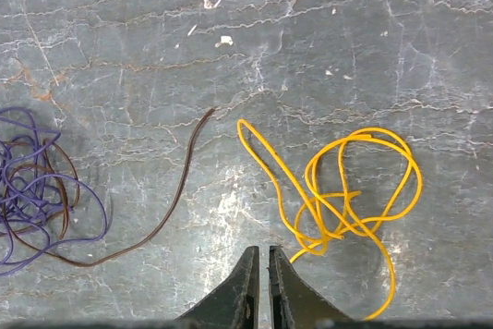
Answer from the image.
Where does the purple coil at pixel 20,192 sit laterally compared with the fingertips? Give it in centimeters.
left by 15.6 cm

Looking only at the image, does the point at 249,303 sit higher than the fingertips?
no

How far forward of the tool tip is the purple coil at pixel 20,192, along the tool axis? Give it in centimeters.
7.7 cm

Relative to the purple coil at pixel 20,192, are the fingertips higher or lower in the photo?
lower

